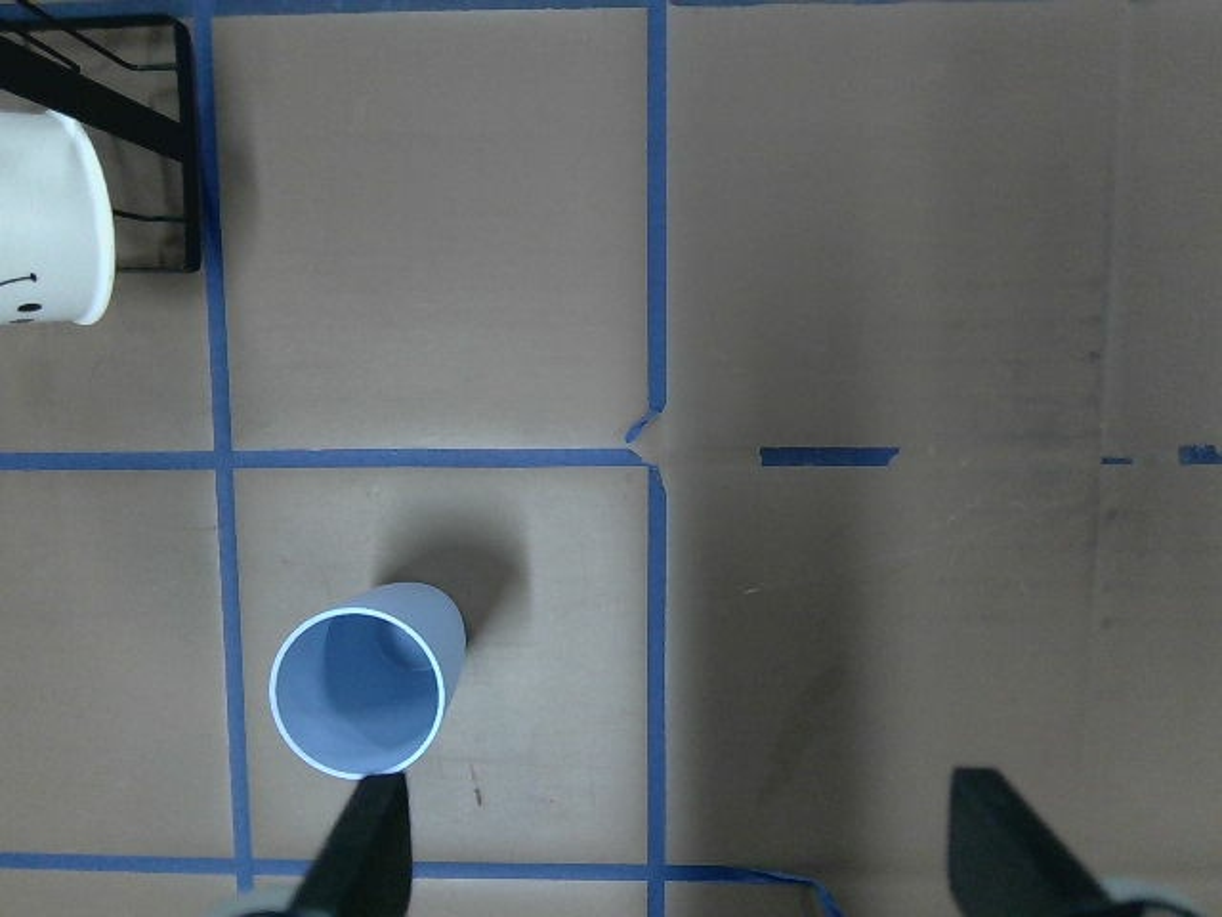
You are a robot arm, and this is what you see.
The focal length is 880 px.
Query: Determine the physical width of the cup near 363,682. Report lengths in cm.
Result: Somewhere near 9.7 cm.
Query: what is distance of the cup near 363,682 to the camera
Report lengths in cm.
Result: It's roughly 46.8 cm from the lens.
